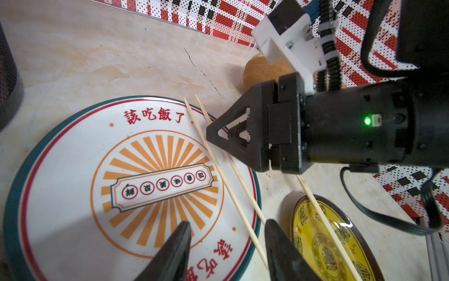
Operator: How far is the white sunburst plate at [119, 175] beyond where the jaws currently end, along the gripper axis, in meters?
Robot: Approx. 0.055 m.
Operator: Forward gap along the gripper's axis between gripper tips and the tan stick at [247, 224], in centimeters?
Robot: Approx. 4.2 cm.
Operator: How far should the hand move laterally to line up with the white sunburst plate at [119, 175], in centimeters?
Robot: Left: 10.0 cm.
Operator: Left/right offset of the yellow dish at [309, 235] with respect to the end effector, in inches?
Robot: Right: 4.3 in.
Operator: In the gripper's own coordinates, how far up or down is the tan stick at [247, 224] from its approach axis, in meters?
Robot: Down: 0.055 m.
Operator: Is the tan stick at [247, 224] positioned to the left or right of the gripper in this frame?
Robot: Right.
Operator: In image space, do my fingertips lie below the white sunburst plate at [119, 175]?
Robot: Yes.
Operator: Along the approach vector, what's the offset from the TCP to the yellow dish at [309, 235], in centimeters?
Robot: Approx. 7.0 cm.
